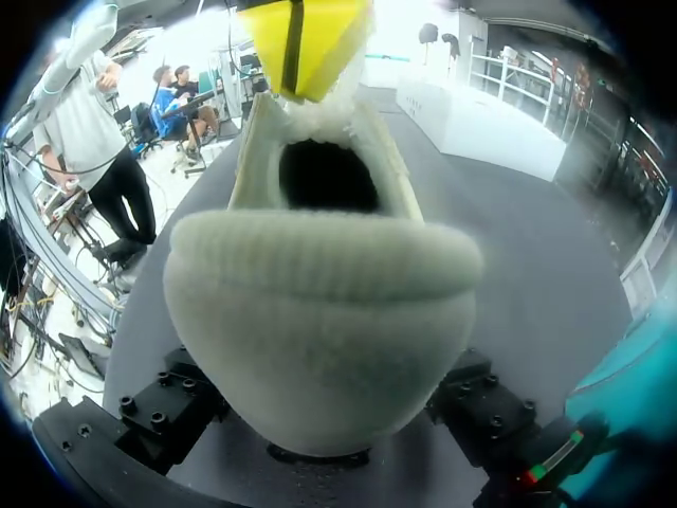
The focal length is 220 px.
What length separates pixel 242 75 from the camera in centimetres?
230.1

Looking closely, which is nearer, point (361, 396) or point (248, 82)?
point (361, 396)

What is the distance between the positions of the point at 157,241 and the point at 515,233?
0.40 metres

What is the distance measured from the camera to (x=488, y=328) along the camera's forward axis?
0.408ft

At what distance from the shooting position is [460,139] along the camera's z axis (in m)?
0.27

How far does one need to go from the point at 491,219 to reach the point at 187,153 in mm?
2751

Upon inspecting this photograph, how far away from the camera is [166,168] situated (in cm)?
210.8

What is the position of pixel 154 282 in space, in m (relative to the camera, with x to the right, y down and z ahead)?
(-0.165, 0.025, 0.160)

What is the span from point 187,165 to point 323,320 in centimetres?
274.9

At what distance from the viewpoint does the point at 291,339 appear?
0.136 feet

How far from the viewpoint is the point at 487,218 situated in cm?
19.6

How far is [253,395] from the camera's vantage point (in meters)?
0.05

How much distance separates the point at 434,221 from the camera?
7.59 inches

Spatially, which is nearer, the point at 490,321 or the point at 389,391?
the point at 389,391

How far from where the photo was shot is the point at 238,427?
3.66 inches

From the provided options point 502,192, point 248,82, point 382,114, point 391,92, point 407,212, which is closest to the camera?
point 407,212

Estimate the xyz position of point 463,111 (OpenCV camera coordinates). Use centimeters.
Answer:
(19.0, -20.7, 23.0)

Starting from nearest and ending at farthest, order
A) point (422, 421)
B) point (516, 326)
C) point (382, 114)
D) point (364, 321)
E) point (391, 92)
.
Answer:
point (364, 321) < point (422, 421) < point (516, 326) < point (382, 114) < point (391, 92)

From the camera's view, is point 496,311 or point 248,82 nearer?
point 496,311

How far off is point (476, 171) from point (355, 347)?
13.04 inches

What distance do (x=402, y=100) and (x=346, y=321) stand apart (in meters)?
0.61

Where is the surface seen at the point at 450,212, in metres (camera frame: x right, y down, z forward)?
(0.120, -0.044, 0.202)

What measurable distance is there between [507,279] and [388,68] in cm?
96.3
